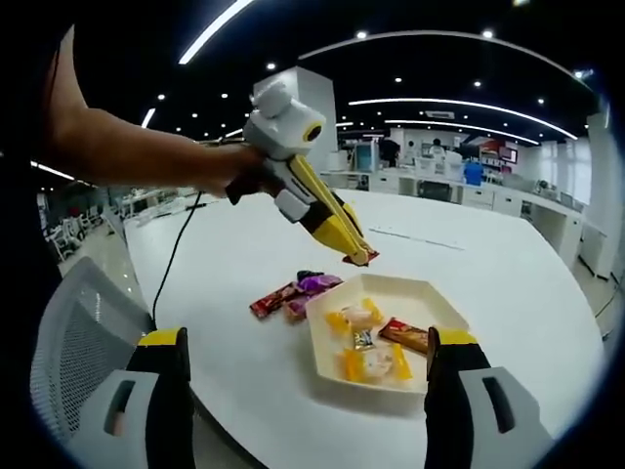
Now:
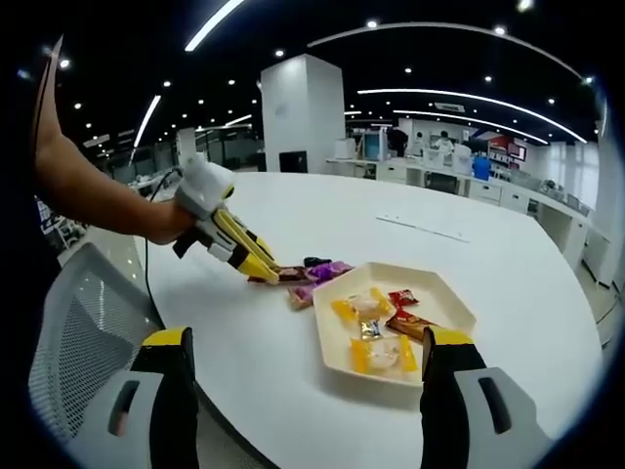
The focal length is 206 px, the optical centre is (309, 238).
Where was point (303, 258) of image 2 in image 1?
[296, 272]
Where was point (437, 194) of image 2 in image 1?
[430, 203]
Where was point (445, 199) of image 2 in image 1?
[438, 208]
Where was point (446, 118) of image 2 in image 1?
[437, 126]
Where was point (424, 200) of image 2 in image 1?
[417, 210]
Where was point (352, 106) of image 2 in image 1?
[343, 118]
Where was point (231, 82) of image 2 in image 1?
[224, 96]
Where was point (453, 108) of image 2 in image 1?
[444, 116]
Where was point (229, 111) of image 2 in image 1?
[223, 125]
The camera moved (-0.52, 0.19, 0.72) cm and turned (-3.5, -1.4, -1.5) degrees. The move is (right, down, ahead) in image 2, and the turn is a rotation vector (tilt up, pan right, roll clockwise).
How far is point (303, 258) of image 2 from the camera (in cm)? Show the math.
In image 1: (296, 272)
Lens distortion: small
With the camera's turn undone = (296, 272) rotated by (3.5, 1.4, 1.5) degrees = (300, 259)
Parallax in x = 300 - 303 = -3 px, too small to triangulate
Depth ≈ 40.8 cm
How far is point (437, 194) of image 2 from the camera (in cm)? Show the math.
In image 1: (430, 203)
Lens distortion: too large to triangulate
Depth ≈ 87.0 cm
